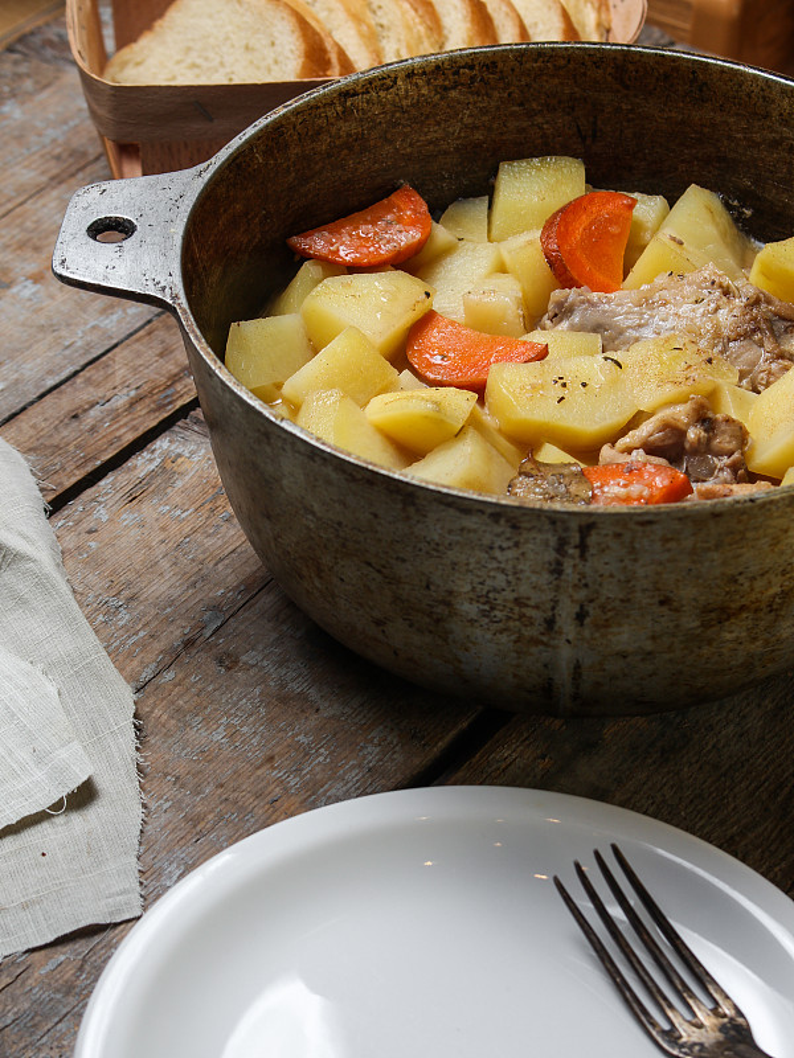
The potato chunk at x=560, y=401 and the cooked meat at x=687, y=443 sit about 4.5 cm from each other.
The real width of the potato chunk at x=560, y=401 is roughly 3.0 cm.
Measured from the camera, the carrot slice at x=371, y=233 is 66.5 cm away.
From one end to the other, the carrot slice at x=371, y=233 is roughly 5.3 cm.
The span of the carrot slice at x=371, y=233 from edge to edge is 2.2 cm.
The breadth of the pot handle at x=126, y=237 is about 6.0 cm.
